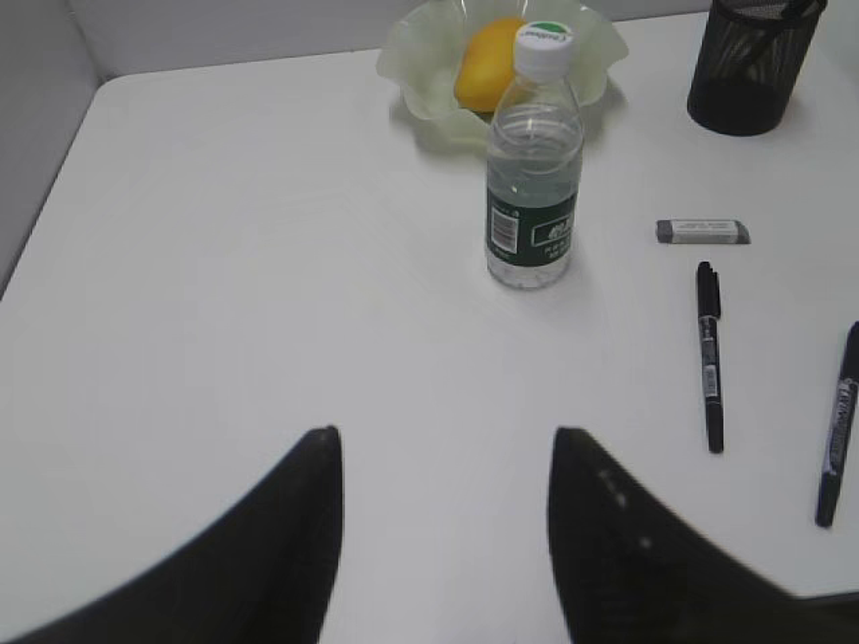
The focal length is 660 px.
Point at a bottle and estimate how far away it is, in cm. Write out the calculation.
Pixel: (538, 130)
Edge pixels: (487, 152), (581, 158)
Span in the image = √((581 - 487)² + (158 - 152)²) = 94 px
True span ≈ 5.4 cm
Depth = focal length · true span / span in the image = 660 · 5.4 / 94 = 37.9 cm
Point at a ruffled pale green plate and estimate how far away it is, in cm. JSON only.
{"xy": [424, 47], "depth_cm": 61.5}
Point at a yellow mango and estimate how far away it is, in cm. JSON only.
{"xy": [485, 77], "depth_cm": 55.4}
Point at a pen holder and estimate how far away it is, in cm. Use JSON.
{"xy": [756, 43], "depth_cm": 49.1}
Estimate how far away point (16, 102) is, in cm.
52.4
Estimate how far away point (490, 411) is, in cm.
39.5
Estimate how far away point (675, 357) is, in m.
0.410
